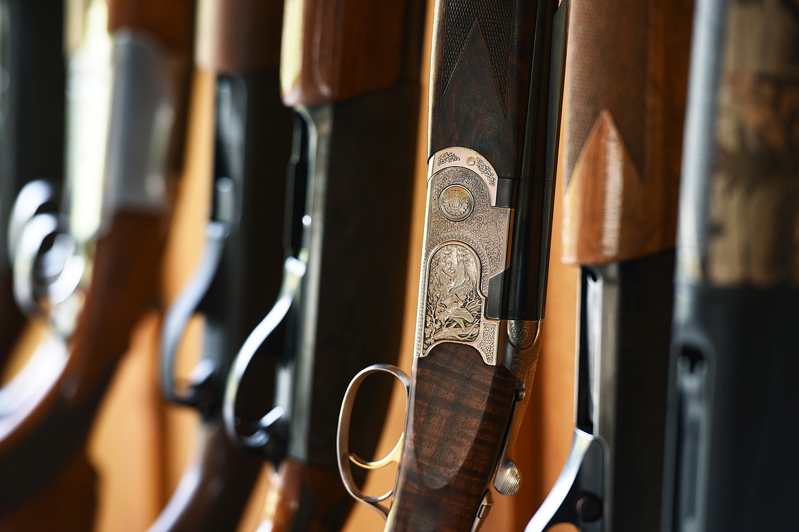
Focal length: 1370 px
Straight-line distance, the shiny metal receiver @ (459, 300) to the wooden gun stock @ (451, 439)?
approx. 8.3 cm

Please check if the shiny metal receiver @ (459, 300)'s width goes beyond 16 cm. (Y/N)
N

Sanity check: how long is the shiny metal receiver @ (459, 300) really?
approx. 21.2 cm

